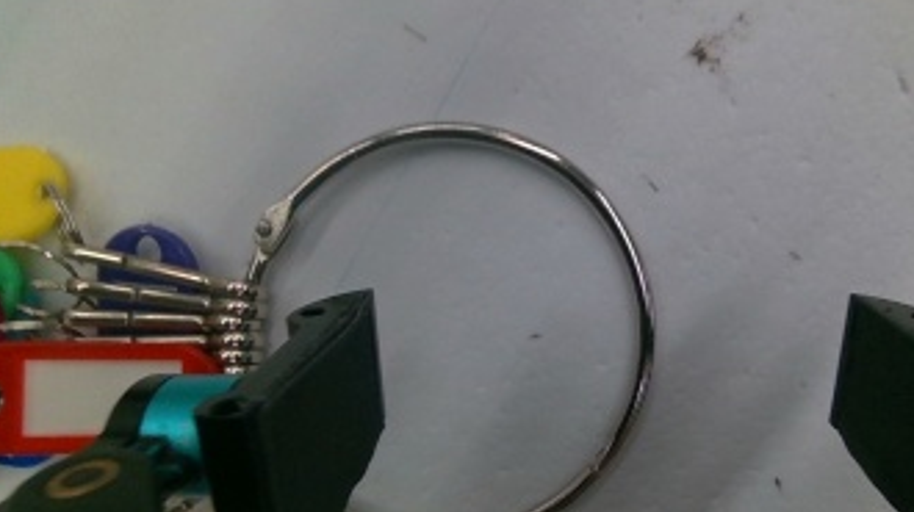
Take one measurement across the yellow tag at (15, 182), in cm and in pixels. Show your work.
Physical size ≈ 2.0 cm
Opposite edges: (15, 148), (15, 239)
Apparent size = 239 - 148 = 91 px
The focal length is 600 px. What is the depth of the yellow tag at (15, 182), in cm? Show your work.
Depth = focal length · physical size / apparent size = 600 · 2.0 / 91 = 13.2 cm
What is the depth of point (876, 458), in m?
0.08
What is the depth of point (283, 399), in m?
0.06
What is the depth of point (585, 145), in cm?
11.9
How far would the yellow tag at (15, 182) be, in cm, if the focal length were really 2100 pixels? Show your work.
Depth = focal length · physical size / apparent size = 2100 · 2.0 / 91 = 46.2 cm
